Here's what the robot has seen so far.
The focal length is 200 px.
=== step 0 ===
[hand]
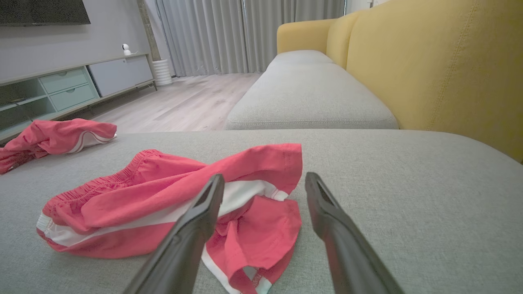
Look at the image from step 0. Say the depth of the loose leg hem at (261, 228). 20.4 centimeters.
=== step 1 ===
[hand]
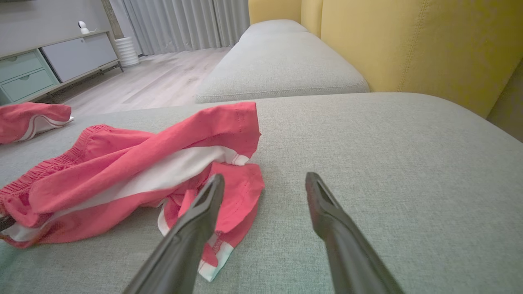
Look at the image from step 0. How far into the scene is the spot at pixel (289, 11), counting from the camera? 307.5 centimeters.
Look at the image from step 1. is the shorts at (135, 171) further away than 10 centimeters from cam Yes.
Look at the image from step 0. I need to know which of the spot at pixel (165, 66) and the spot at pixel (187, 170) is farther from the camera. The spot at pixel (165, 66).
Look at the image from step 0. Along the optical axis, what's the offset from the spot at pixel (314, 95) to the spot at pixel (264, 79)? 38.0 centimeters.
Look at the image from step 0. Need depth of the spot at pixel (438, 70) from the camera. 46.5 centimeters.
